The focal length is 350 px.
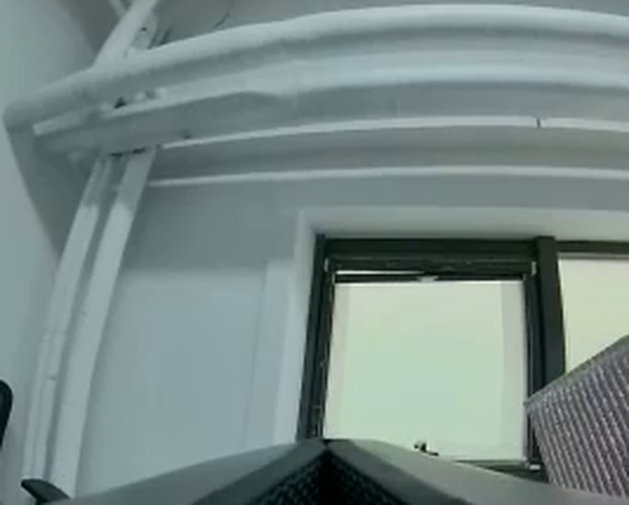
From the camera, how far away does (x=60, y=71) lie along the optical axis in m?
1.397

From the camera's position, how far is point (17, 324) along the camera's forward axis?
1.214 meters

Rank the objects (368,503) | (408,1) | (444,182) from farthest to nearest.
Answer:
1. (408,1)
2. (444,182)
3. (368,503)

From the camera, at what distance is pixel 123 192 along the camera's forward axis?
1.246m

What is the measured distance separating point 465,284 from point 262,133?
0.987 metres

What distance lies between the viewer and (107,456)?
1.112 metres

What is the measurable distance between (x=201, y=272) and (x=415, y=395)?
0.942 metres

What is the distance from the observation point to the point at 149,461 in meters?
1.073

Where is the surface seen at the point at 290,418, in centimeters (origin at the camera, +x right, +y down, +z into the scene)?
(-8.4, 57.9, 116.0)

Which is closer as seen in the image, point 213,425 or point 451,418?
point 213,425

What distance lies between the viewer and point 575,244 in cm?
126.5

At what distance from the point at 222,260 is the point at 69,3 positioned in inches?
60.58

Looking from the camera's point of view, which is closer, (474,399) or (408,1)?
(474,399)

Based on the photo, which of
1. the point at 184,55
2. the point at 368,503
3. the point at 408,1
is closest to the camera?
the point at 368,503

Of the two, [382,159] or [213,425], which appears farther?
[382,159]

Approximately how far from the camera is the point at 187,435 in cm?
107.8

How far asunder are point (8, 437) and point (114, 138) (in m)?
1.252

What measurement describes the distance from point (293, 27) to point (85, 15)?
145.4cm

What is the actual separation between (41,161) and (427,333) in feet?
5.979

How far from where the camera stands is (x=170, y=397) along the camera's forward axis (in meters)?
1.143

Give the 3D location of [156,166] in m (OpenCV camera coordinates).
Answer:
(-0.711, -0.392, 1.516)

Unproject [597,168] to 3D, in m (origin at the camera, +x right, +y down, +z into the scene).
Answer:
(1.026, -0.316, 1.075)

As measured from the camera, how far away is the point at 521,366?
1.211 metres
